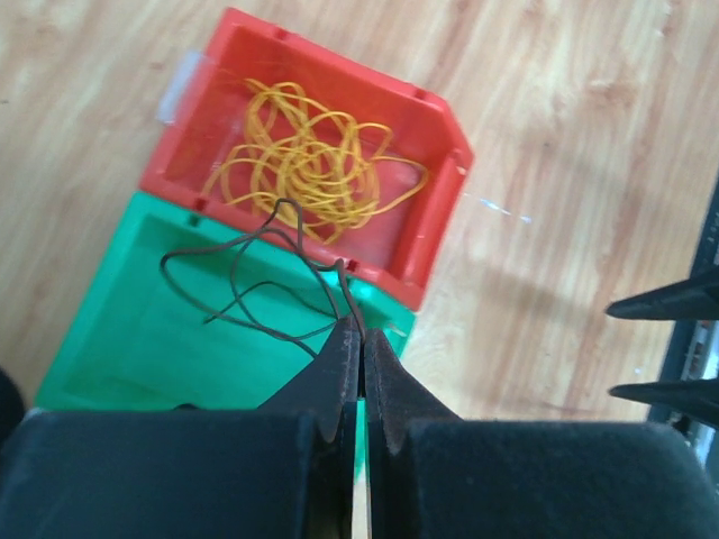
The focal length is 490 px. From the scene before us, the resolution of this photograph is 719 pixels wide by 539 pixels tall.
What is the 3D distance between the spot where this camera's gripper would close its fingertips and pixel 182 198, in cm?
15.9

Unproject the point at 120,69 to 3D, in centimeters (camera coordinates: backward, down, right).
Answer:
(-34.4, -14.2, -16.9)

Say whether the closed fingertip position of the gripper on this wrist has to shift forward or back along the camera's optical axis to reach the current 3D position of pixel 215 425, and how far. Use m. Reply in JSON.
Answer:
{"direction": "back", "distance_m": 0.115}

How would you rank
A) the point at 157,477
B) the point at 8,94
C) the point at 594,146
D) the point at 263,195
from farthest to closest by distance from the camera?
the point at 594,146, the point at 8,94, the point at 263,195, the point at 157,477

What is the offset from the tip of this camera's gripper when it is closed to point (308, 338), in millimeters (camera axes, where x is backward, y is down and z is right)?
(-189, 28, -36)

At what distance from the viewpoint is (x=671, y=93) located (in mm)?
410

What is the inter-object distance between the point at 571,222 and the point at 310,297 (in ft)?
0.701

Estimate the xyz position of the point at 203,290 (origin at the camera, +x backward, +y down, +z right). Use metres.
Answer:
(-0.331, 0.014, -0.106)

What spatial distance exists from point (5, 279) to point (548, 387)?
38.7 cm

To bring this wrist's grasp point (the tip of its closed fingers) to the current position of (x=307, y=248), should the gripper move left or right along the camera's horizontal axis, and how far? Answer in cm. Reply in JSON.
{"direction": "left", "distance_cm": 3.0}

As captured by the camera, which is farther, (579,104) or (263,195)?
(579,104)

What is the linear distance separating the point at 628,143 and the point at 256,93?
0.987 ft

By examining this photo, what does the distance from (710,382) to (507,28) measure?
309 mm

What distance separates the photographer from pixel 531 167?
38.2 cm

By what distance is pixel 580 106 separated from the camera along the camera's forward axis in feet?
1.295

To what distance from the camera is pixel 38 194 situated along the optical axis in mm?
326

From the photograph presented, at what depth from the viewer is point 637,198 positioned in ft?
1.289

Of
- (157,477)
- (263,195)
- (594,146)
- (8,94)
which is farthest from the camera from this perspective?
(594,146)

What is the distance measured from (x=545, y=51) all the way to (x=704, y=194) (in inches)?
7.15

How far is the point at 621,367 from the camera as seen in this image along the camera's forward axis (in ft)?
1.225

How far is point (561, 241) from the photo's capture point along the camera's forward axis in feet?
1.241

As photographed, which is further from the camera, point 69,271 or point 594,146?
point 594,146

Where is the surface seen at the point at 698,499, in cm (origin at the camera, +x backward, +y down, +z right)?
(-3.1, 1.5, 2.2)

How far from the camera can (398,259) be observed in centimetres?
33.0

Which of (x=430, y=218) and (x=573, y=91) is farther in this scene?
(x=573, y=91)

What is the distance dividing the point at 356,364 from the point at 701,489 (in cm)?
8.2

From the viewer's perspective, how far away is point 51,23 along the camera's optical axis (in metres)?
0.341
